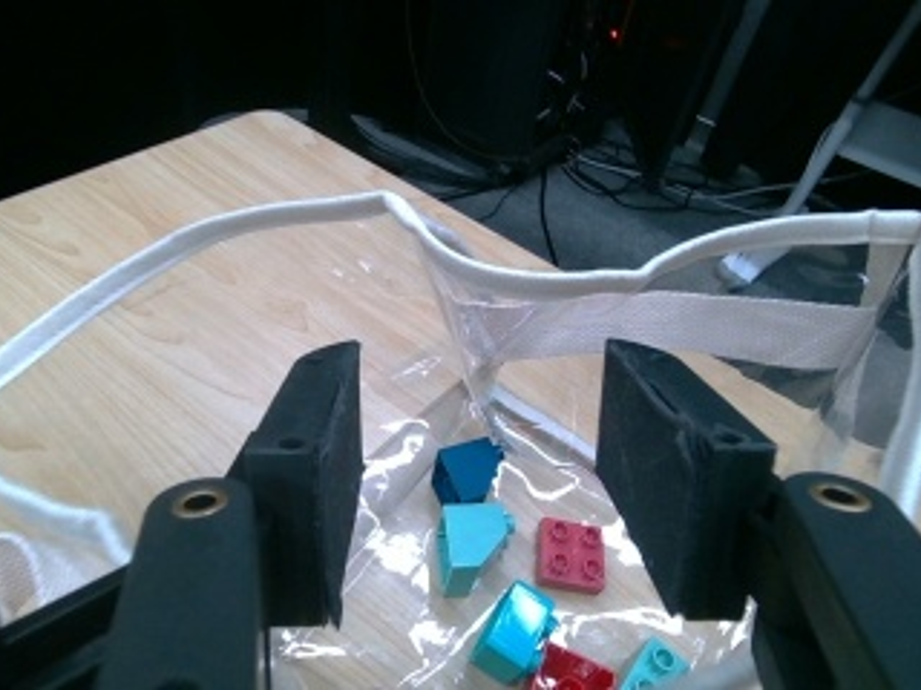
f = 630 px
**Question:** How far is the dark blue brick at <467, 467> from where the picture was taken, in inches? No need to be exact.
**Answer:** 12

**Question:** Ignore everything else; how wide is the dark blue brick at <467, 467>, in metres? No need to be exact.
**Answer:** 0.03

